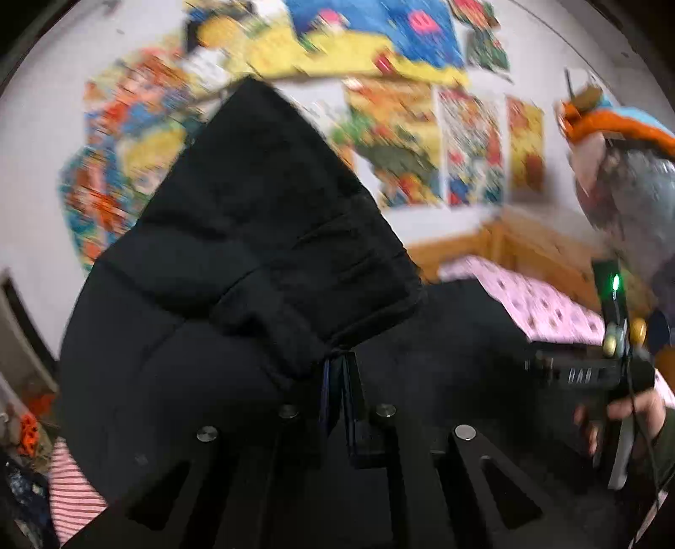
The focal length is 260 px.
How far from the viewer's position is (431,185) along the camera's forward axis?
0.618 meters

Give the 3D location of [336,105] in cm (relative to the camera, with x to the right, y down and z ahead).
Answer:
(0.7, -41.5, 47.2)

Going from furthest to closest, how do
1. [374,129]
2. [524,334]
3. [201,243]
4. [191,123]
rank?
[374,129] → [191,123] → [524,334] → [201,243]

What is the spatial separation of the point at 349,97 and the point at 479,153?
0.410m

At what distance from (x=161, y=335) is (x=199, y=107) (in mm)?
533

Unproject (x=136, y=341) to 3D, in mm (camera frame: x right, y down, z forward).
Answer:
(-114, 28, 117)

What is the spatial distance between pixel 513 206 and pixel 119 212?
1.136 m

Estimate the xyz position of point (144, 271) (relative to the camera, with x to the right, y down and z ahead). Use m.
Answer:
(-0.122, -0.013, 0.136)

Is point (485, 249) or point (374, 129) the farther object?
point (485, 249)

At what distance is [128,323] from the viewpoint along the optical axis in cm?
11.9

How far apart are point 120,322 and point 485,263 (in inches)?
25.29

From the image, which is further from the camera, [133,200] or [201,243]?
[133,200]

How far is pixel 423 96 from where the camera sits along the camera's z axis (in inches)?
19.13

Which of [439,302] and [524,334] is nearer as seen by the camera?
[524,334]

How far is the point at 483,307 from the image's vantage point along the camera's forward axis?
1.295 feet

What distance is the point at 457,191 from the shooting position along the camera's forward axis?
64.2 centimetres

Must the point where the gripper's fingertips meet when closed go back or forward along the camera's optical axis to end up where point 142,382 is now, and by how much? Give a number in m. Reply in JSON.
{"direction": "back", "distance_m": 0.025}

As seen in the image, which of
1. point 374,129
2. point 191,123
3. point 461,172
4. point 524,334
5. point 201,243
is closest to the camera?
point 201,243

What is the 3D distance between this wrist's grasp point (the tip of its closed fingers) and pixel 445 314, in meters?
0.332

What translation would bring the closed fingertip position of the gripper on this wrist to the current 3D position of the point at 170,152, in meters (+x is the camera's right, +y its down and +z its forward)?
(-0.361, -0.344, 0.301)

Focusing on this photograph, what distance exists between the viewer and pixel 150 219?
152 mm

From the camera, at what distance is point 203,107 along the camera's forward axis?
402mm

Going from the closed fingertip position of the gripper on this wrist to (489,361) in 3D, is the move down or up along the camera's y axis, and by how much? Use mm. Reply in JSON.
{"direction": "down", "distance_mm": 64}

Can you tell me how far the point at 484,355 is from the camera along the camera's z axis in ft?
1.060

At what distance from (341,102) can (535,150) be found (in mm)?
721

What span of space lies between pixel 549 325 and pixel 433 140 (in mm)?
514

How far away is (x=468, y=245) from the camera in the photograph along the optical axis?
0.659m
